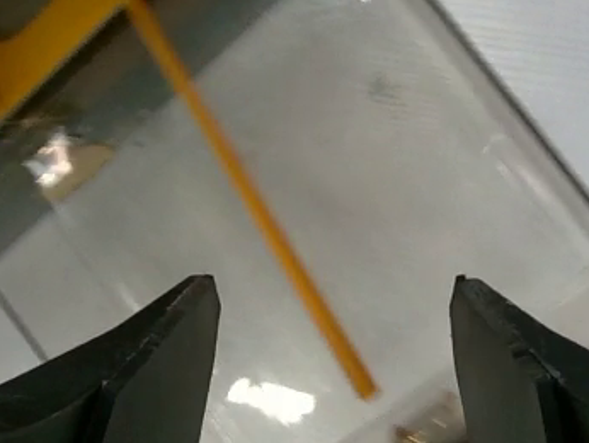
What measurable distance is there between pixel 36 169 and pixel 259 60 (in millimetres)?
117

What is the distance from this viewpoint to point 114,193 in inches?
14.02

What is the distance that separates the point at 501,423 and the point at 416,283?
8.33 inches

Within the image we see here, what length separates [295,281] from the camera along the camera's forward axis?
329 mm

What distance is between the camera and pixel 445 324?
1.013 feet

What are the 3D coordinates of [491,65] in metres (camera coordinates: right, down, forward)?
(0.090, -0.072, 0.301)

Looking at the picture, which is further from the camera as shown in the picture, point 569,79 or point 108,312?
point 108,312

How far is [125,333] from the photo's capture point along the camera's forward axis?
10.9 cm

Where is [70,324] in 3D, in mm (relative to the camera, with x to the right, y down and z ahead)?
(-119, 55, 364)

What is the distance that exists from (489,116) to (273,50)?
11.0cm

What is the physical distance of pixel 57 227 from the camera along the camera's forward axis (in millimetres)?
366

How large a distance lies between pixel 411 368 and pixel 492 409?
0.211 metres

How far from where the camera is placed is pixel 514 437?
3.71 inches

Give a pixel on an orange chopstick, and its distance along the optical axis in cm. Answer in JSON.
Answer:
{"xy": [249, 201], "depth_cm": 33.5}

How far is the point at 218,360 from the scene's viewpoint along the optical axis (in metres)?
0.341

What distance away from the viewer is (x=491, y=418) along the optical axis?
10.9 centimetres

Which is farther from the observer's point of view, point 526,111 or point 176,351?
point 526,111

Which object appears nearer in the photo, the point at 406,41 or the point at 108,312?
the point at 406,41
